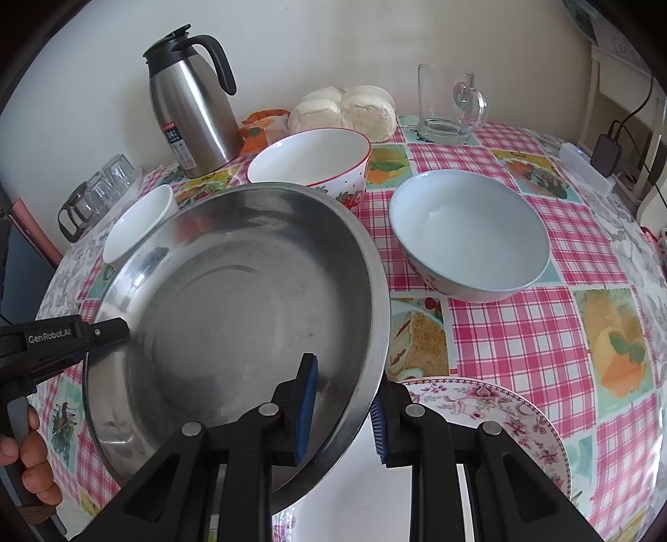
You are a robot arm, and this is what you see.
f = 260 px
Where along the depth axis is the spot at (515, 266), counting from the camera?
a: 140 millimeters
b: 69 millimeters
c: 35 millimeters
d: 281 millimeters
a
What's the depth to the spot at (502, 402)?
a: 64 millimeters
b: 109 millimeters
b
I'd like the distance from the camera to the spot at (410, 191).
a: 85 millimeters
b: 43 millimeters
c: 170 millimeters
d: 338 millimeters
c
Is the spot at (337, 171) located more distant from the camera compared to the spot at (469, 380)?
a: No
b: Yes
b
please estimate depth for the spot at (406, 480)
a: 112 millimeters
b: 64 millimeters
a
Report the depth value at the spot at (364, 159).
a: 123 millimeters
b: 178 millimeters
b
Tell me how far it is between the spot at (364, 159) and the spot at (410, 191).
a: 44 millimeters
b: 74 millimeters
a
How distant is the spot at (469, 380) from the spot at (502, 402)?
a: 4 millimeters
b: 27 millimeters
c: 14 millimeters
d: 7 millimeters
b
